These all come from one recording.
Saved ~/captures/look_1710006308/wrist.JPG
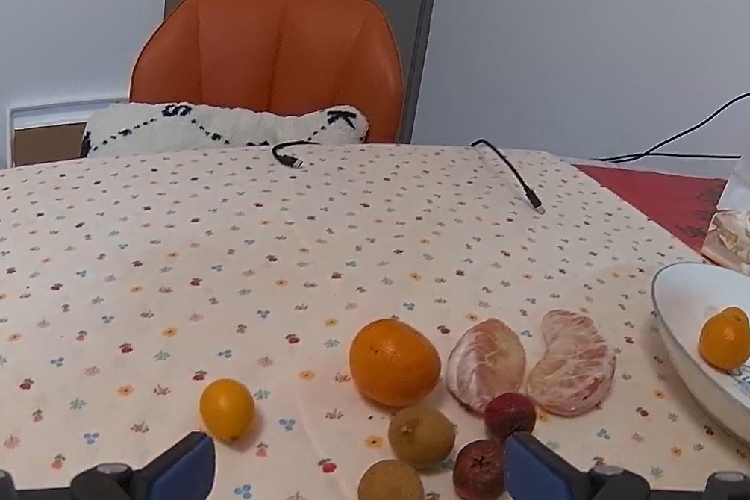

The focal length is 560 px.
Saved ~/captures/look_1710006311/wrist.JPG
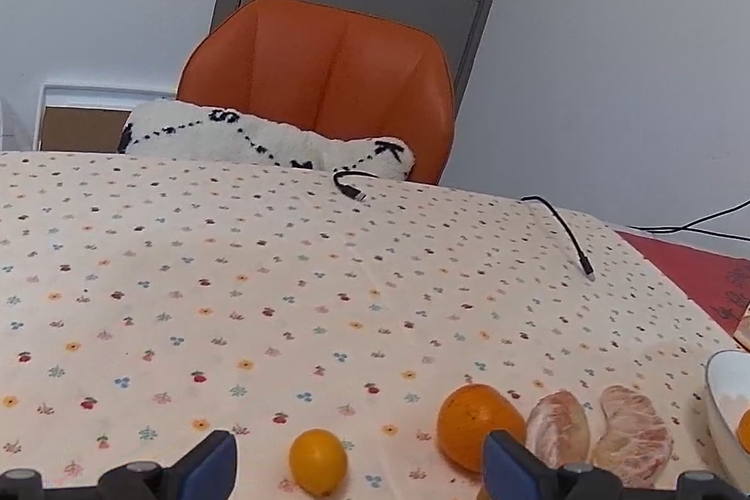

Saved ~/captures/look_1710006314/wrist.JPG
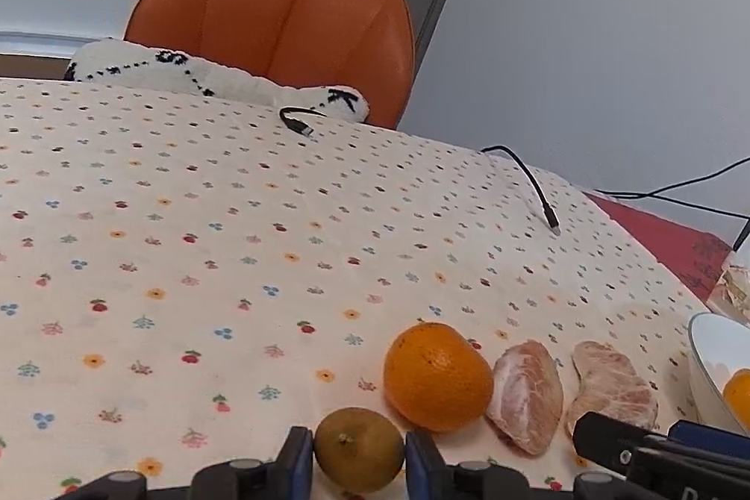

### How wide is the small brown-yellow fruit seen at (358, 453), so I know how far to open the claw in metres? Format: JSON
{"result_m": 0.026}

